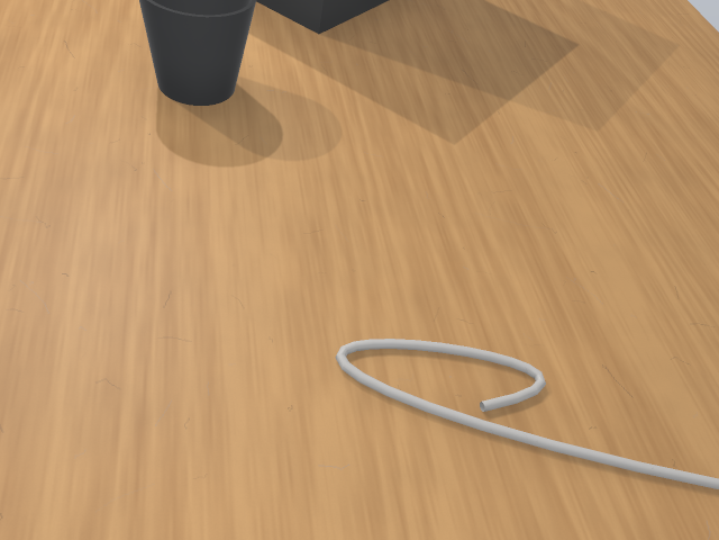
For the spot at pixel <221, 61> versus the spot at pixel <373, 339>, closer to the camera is the spot at pixel <373, 339>.
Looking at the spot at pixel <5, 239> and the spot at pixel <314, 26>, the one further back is the spot at pixel <314, 26>.
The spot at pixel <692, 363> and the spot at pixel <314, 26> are 436 mm apart.
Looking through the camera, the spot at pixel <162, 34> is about 524 mm away.
